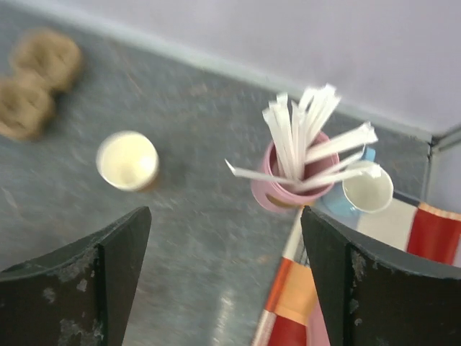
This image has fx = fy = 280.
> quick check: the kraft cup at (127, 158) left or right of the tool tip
Left.
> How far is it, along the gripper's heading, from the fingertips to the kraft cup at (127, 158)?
0.234 m.
